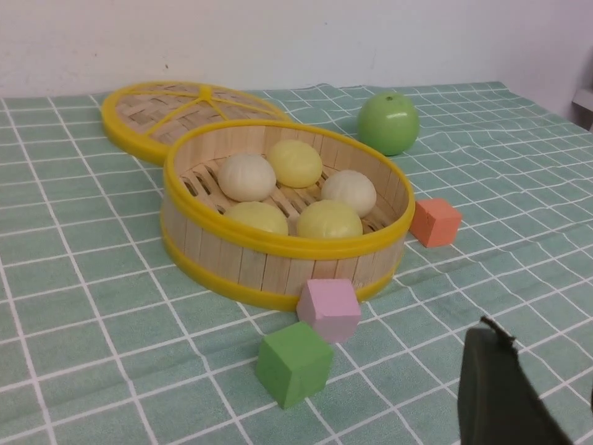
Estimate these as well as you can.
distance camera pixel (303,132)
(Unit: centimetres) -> 56.9 cm
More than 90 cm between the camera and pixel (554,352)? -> no
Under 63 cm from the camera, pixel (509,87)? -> no
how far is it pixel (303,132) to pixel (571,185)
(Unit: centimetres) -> 40.7 cm
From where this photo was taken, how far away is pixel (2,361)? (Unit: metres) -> 0.339 m
